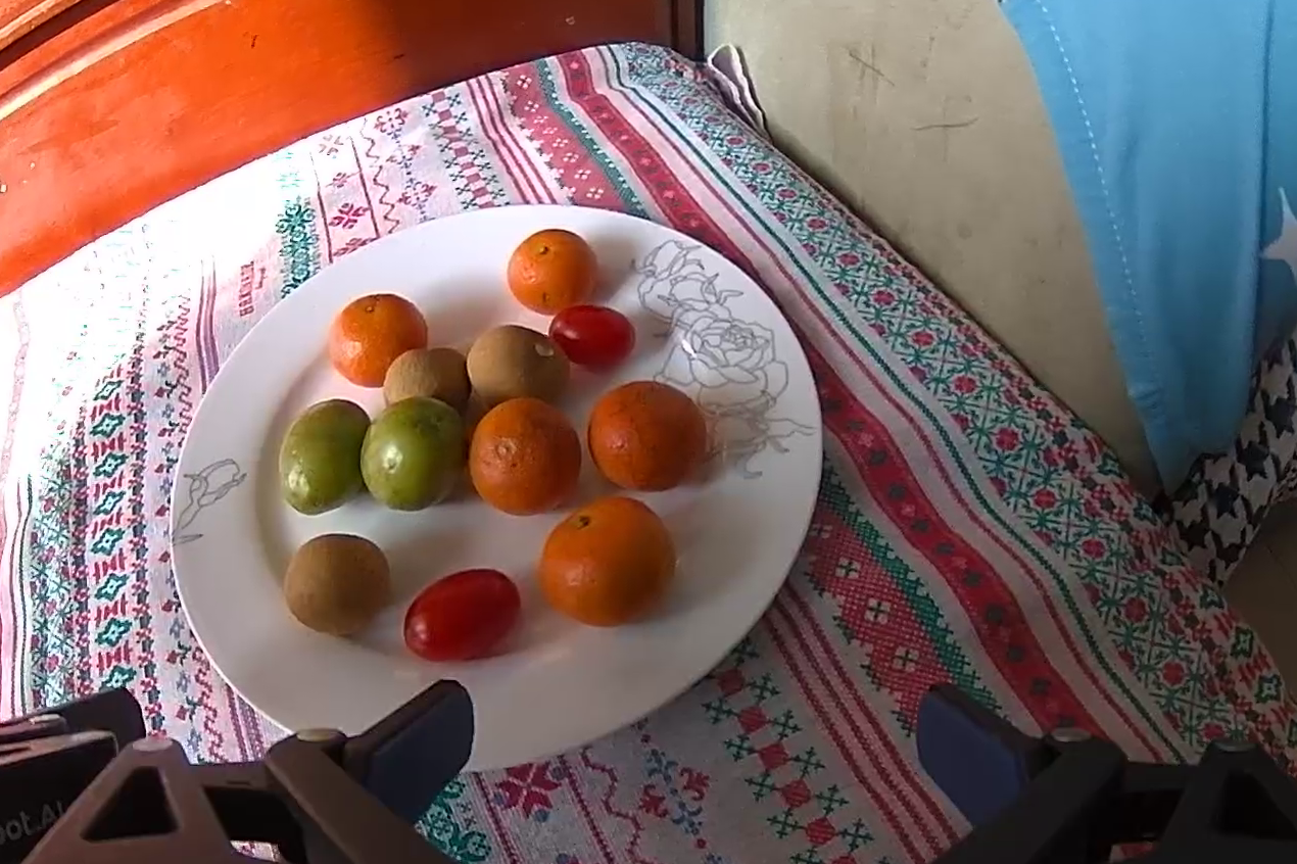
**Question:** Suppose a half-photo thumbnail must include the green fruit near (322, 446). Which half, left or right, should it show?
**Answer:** left

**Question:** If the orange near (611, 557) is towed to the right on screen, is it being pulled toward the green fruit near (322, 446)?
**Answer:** no

